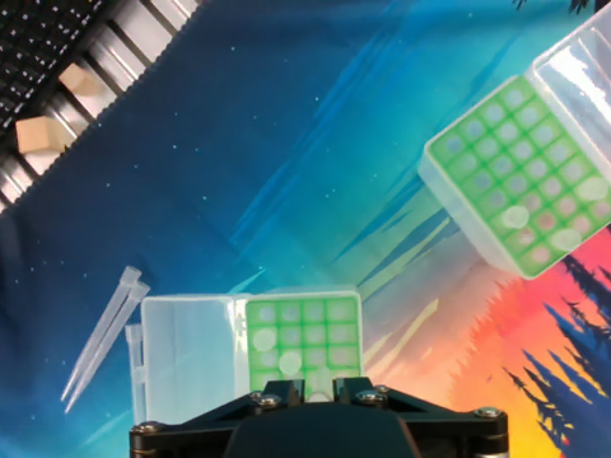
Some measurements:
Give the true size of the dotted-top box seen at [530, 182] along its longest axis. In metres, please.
0.120 m
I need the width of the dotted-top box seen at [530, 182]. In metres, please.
0.085 m
